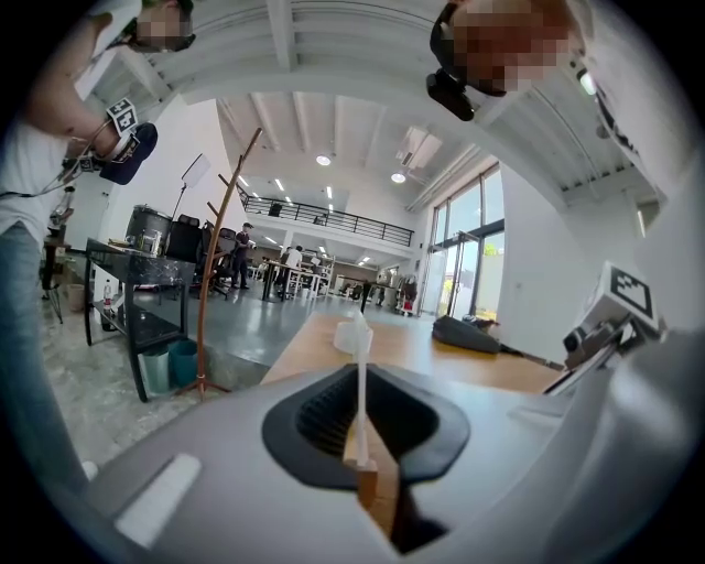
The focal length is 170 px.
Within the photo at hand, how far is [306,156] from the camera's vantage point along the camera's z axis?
4.67 meters

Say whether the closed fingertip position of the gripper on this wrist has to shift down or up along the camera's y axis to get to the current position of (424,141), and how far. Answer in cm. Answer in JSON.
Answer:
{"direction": "up", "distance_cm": 378.0}

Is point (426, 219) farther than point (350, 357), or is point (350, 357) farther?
point (426, 219)

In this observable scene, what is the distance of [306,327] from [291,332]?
4.349 feet

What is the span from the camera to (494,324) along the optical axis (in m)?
2.52

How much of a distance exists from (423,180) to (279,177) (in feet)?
15.91

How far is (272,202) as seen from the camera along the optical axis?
5.05 meters

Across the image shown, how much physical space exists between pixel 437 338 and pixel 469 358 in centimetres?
21.4

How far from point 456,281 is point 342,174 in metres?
4.96

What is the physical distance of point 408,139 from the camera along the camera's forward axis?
3.47 metres

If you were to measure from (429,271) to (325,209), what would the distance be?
4083mm

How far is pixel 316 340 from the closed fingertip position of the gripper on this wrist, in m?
0.39

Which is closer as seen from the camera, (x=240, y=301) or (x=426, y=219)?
(x=240, y=301)

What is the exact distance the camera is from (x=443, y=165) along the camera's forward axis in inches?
162.47

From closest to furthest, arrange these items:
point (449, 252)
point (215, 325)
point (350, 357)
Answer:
1. point (350, 357)
2. point (215, 325)
3. point (449, 252)

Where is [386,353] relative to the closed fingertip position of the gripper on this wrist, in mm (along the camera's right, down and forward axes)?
(85, 161, 371)

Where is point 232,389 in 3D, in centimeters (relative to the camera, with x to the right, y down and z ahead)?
(-87.4, 76.2, 90.8)

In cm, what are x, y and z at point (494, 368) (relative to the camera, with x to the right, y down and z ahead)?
(47.4, 29.4, 43.4)

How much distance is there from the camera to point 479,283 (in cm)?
345.8

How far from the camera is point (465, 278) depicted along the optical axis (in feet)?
12.33

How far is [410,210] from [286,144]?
16.257ft

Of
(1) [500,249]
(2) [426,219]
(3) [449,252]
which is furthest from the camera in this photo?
(2) [426,219]

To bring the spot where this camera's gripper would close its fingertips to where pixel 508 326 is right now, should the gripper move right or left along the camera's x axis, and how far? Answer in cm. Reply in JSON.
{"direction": "right", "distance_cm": 268.4}

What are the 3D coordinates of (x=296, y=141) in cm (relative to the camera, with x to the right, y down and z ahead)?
(-185.6, -449.3, 417.2)

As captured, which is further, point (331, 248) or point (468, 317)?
point (331, 248)

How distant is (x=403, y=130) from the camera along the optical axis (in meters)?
3.42

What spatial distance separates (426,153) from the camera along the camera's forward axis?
3825mm
